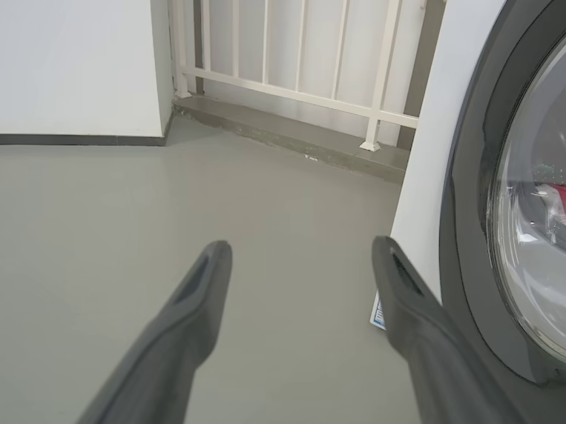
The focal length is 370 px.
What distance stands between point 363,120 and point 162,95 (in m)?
0.704

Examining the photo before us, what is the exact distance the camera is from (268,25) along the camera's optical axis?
119.6 centimetres

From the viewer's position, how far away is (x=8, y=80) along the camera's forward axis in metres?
1.095

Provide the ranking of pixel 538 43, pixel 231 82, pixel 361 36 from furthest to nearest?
pixel 231 82
pixel 361 36
pixel 538 43

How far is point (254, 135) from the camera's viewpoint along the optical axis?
1.339 meters

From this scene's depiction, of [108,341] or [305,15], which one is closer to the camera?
[108,341]

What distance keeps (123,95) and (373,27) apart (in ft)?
2.642

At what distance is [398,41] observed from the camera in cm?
101.4

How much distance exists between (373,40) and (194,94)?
0.842 m

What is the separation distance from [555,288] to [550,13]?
0.348 meters

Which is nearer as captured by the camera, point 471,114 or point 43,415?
point 471,114

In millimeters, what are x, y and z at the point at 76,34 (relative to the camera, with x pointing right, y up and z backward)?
(-605, 519, -1058)

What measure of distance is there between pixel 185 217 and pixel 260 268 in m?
0.249

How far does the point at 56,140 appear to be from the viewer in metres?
1.205

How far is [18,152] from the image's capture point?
1.101m

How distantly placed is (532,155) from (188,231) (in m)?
0.689

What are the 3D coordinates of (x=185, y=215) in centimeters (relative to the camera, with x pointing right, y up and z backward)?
(-23.5, -0.7, -90.7)

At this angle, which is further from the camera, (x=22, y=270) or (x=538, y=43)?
(x=22, y=270)

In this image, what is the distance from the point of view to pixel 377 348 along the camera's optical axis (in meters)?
0.635

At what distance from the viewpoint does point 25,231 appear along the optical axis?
0.792 meters

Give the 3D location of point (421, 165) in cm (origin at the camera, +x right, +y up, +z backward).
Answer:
(18.6, 6.2, -47.5)

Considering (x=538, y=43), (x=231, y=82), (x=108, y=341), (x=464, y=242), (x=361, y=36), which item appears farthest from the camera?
(x=231, y=82)

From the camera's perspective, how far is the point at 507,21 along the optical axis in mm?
342
